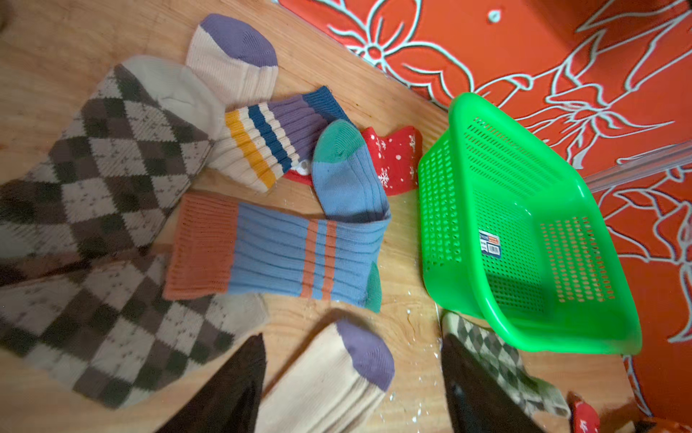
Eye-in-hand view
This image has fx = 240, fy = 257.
The straight-line distance between the gripper tips and the cream sock at pixel (x=328, y=394) is 5.1 inches.
To line the gripper up with the sticker, it needs to move 8.7 inches to the right.
Compared with the fingertips, the blue ribbed sock at pixel (x=351, y=196) sits off to the side by 0.1 inches to the right.
To be level with the blue ribbed sock at pixel (x=351, y=196), the gripper must still advance 6.6 inches.
The approach depth from the fingertips to the sticker is about 9.8 inches.
